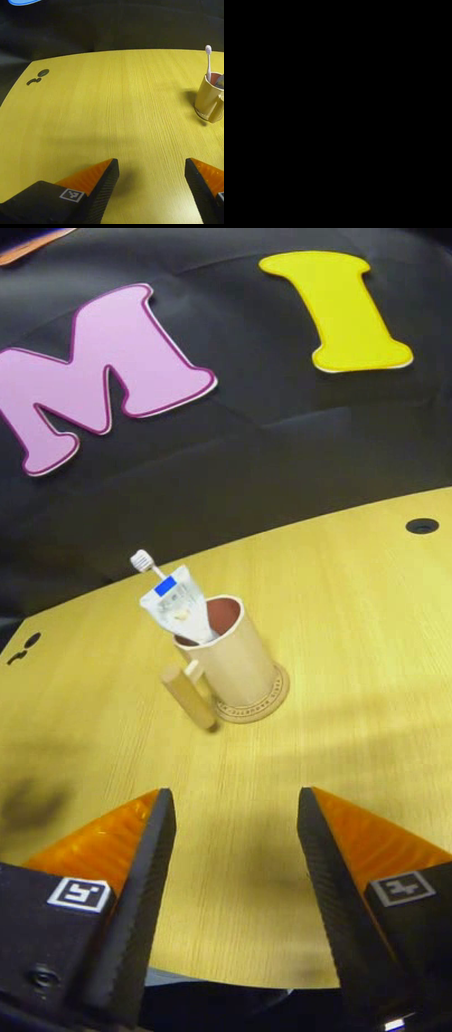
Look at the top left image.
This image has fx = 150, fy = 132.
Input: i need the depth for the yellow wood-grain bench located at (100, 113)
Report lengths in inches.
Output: I'd say 14 inches.
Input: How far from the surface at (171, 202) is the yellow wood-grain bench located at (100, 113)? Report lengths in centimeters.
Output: Best guess: 27 centimeters.
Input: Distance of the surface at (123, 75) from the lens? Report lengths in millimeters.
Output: It's roughly 440 millimeters from the lens.
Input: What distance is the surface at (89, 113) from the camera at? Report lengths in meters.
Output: 0.36 meters from the camera.
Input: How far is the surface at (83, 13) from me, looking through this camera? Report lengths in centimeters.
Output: I'd say 38 centimeters.
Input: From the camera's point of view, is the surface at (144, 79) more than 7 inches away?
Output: Yep.
